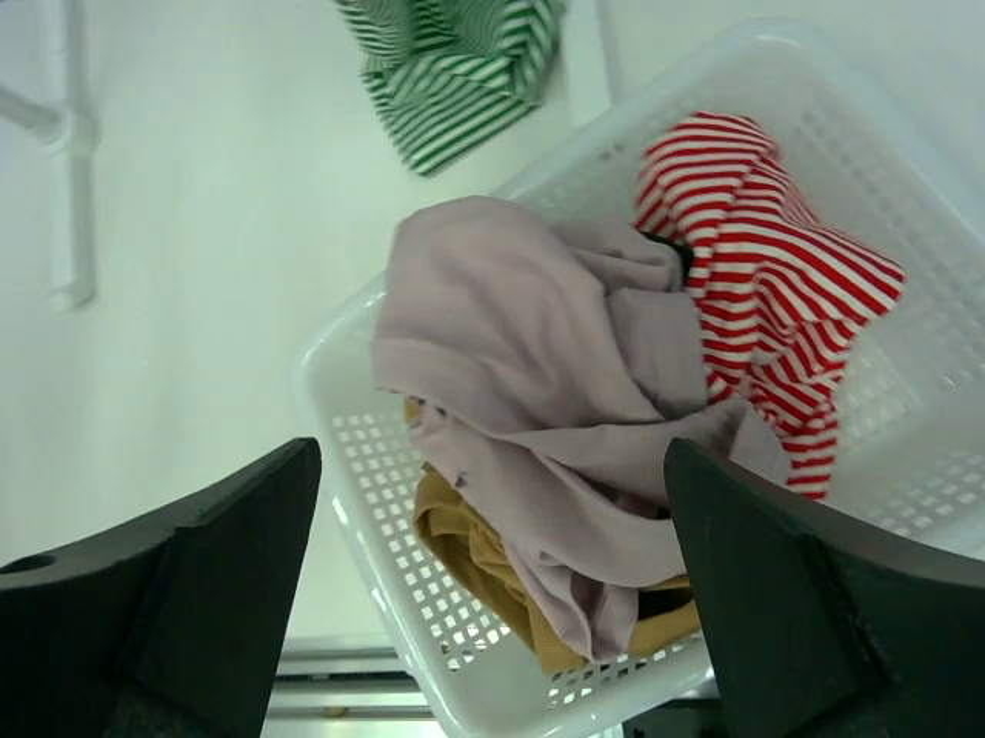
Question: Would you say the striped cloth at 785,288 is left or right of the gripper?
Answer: right

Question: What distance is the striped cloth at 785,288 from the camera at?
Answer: about 28.3cm

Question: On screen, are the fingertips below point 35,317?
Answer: yes

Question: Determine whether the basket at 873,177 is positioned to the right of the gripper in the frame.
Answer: yes

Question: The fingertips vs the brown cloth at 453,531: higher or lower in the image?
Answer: higher

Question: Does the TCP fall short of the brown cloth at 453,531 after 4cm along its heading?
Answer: yes

